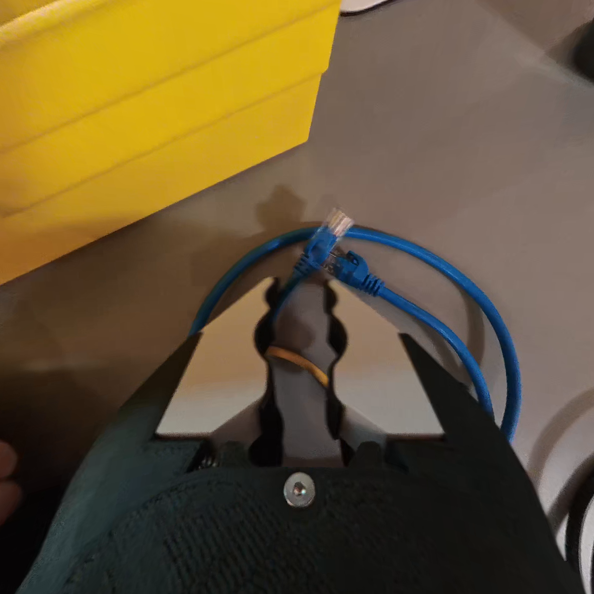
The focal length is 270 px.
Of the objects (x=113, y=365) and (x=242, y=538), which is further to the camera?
(x=113, y=365)

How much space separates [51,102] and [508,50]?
0.241 m

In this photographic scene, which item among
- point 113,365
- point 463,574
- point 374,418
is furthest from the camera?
point 113,365

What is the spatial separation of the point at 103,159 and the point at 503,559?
0.149 m

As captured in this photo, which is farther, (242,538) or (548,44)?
(548,44)

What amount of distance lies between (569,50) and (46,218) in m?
0.305

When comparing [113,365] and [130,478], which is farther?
[113,365]

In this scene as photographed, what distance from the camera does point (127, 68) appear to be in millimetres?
74

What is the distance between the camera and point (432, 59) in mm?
168

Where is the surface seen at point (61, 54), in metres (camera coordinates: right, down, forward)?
(-0.054, -0.056, 0.064)

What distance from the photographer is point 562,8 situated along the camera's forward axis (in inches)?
6.67

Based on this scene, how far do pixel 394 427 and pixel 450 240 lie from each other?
133mm

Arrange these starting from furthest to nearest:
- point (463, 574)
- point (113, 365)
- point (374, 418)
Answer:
1. point (113, 365)
2. point (374, 418)
3. point (463, 574)

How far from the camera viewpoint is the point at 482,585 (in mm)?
38

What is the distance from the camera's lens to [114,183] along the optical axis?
0.115 m

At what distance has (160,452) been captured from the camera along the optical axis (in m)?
0.060

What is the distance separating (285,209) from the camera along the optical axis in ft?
0.526

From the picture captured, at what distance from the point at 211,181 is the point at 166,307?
0.075 metres

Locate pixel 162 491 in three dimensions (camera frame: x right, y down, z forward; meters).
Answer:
(-0.025, 0.036, 0.050)

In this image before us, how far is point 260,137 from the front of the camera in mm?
133

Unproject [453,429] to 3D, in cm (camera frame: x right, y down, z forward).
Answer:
(3.8, 3.2, 6.3)

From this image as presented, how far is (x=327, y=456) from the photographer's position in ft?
0.484

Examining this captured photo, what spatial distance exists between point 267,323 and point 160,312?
81 mm
